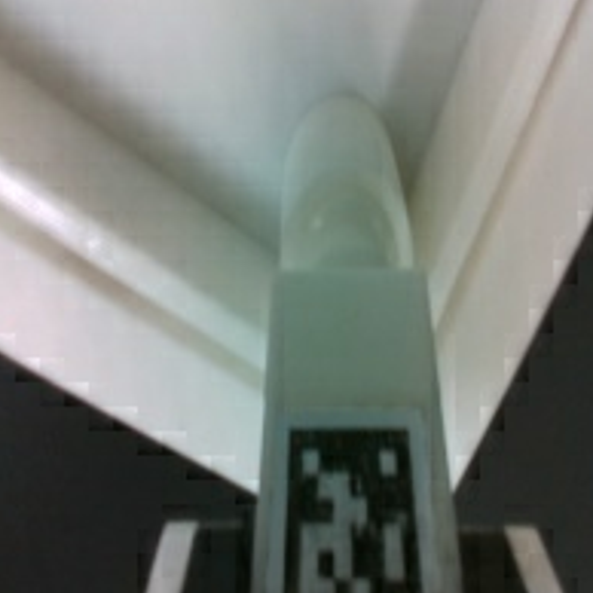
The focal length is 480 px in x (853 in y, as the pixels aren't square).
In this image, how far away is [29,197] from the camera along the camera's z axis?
0.390ft

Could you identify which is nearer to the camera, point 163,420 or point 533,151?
point 533,151

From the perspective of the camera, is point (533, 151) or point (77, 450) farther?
point (77, 450)

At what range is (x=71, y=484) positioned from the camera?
0.180m

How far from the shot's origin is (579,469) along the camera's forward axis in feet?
0.579

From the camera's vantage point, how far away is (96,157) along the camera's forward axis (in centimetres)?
13.2

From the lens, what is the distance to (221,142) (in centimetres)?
13.5

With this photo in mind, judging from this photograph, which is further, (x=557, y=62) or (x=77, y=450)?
(x=77, y=450)

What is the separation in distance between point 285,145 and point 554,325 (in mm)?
95

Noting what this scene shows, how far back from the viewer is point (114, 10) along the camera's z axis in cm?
12.5

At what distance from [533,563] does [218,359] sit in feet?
0.272

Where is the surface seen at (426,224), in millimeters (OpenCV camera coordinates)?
(36, -11, 132)

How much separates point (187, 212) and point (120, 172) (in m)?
0.018

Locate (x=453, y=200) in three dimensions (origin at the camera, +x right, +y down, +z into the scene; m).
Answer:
(0.040, -0.014, 0.121)

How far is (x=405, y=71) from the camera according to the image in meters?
0.130

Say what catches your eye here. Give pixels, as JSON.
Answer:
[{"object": "leg", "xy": [349, 334]}]

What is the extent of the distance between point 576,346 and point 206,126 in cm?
12.6

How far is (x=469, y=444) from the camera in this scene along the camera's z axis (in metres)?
0.134
